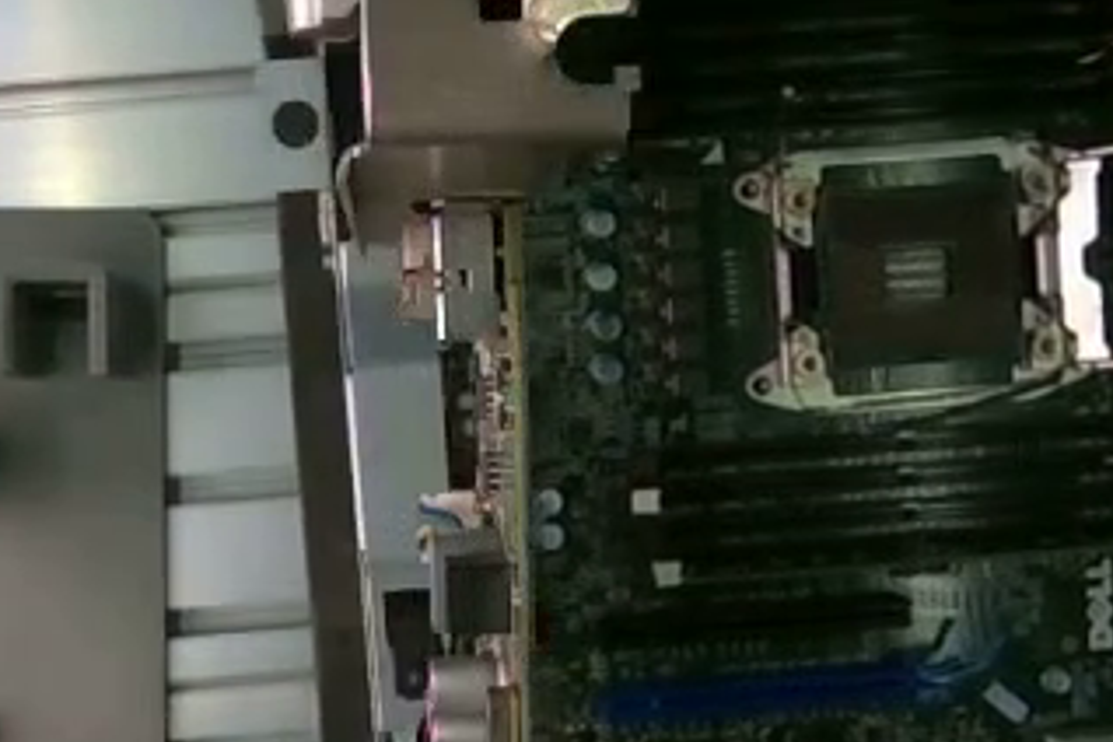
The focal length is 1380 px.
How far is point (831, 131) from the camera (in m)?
0.39
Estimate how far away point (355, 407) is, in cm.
24.3
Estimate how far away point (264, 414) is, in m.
0.41
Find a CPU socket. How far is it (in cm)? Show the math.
Position in the image: (915, 246)
Endpoints: (778, 283), (1054, 264)
Apparent size = sqrt((1054 - 778)**2 + (283 - 264)**2) = 277 px
Physical size ~ 7.9 cm
Distance = focal length * physical size / apparent size = 1380 * 7.9 / 277 = 39.4 cm
